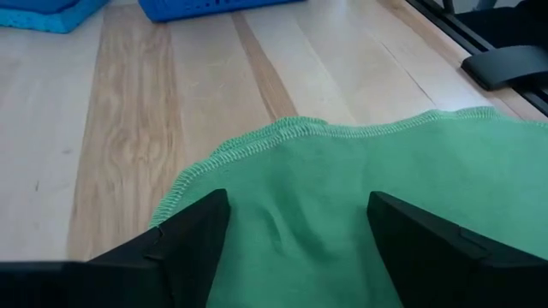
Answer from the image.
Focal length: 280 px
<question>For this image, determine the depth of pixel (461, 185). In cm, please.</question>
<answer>Approximately 11.8 cm.</answer>
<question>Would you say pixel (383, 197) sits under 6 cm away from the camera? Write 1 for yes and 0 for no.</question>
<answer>0</answer>
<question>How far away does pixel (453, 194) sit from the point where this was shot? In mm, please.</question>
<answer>The camera is 116 mm from pixel (453, 194).</answer>
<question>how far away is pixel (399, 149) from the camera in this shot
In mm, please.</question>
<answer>Depth: 129 mm.</answer>
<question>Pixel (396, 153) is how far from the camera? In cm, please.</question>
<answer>I'd estimate 12.8 cm.</answer>
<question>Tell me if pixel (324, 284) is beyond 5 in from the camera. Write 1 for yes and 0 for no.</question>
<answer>0</answer>
